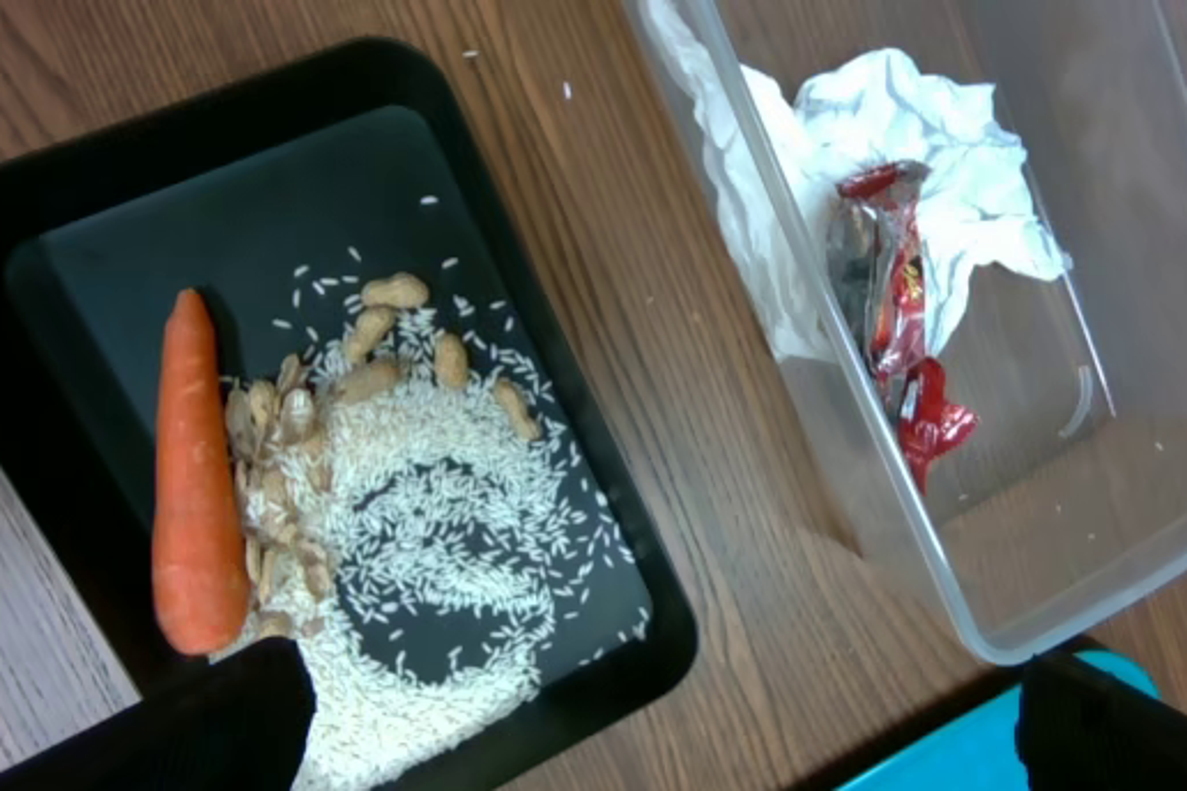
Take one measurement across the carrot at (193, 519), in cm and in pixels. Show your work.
True span ≈ 12.7 cm
Endpoints: (173, 312), (207, 651)
Span in the image = √((207 − 173)² + (651 − 312)²) = 341 px
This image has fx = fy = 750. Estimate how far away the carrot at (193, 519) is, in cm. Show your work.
Distance from the camera = focal length × true span / span in the image = 750 × 12.7 / 341 = 27.9 cm
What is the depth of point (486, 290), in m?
0.311
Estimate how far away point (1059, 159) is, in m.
0.360
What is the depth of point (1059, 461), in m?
0.387
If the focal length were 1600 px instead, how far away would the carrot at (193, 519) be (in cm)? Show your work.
Distance from the camera = focal length × true span / span in the image = 1600 × 12.7 / 341 = 59.6 cm
